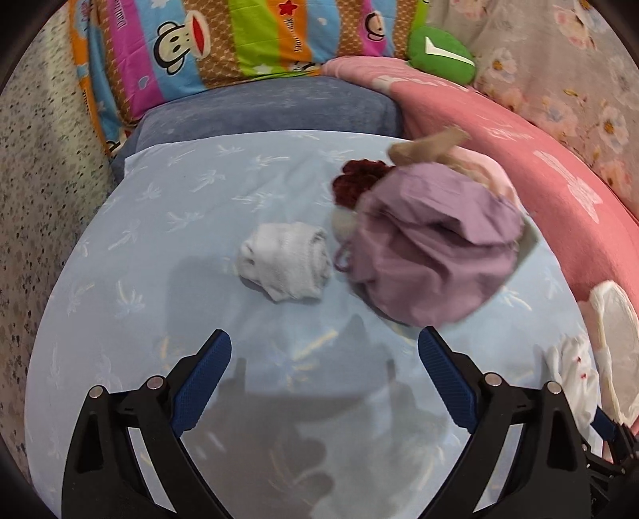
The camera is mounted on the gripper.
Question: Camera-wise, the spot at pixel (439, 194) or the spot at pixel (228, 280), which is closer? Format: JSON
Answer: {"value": "spot at pixel (439, 194)"}

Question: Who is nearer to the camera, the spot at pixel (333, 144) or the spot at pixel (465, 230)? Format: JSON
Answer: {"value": "spot at pixel (465, 230)"}

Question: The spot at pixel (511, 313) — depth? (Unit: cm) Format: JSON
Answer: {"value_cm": 17.7}

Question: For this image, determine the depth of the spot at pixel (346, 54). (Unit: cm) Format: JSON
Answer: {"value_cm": 73.4}

